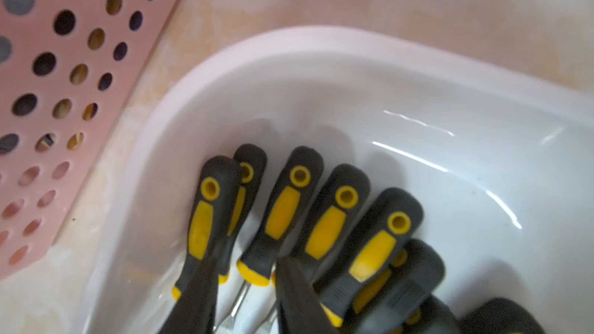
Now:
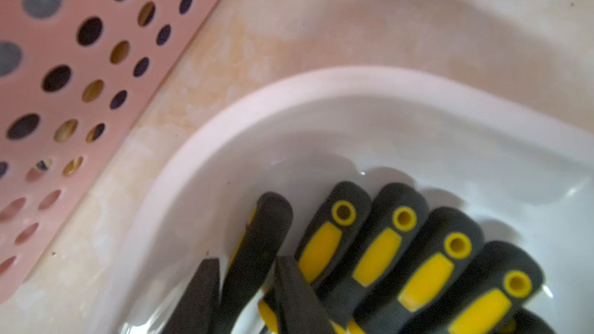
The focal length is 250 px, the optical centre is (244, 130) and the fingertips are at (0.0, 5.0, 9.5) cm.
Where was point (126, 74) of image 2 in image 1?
[107, 58]
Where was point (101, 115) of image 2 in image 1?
[92, 96]
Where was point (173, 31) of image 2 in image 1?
[145, 16]
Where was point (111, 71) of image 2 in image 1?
[92, 56]
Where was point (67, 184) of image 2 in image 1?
[73, 157]
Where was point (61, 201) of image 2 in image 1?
[71, 173]
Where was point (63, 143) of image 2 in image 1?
[62, 120]
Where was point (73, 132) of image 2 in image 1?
[69, 110]
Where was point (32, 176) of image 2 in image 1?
[41, 147]
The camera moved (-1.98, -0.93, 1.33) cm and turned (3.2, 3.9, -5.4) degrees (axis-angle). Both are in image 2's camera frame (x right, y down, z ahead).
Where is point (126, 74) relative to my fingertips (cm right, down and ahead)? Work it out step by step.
In image 1: (107, 58)
Lens distortion: small
Without the rotation = (107, 58) rotated by (-3.2, -3.9, 5.4) degrees = (94, 57)
Disparity in x = 94 - 126 = -32 px
Pixels from centre = 94 - 244 = -150 px
Depth = (focal length * move right - pixels from centre * move ahead) / disparity = (250 * (-1.98) - (-150) * 1.33) / (-32) = (-495 - (-199.5)) / (-32) = -295.5 / (-32) = 9.2 cm
Right of the camera ≈ -4.4 cm
Down from the camera ≈ -1.9 cm
From the fingertips = (right, down, depth) - fingertips = (-4.4, -1.9, 9.2) - (0.0, 5.0, 9.5) = (-4.4, -6.9, -0.3) cm
Between the fingers? no
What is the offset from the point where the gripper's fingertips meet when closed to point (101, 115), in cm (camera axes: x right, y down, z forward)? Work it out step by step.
In image 1: (92, 96)
Lens distortion: small
Without the rotation = (92, 96) rotated by (-3.2, -3.9, 5.4) degrees = (72, 93)
Disparity in x = 72 - 101 = -29 px
Pixels from centre = 72 - 244 = -172 px
Depth = (focal length * move right - pixels from centre * move ahead) / disparity = (250 * (-1.98) - (-172) * 1.33) / (-29) = (-495 - (-228.76)) / (-29) = -266.24 / (-29) = 9.2 cm
Right of the camera = (x - centre x) * depth / focal length = (101 - 244) * 9.2 / 250 = -5.3 cm
Down from the camera = (y - centre y) * depth / focal length = (115 - 130) * 9.2 / 250 = -0.6 cm
From the fingertips = (right, down, depth) - fingertips = (-5.3, -0.6, 9.2) - (0.0, 5.0, 9.5) = (-5.3, -5.6, -0.3) cm
Between the fingers? no
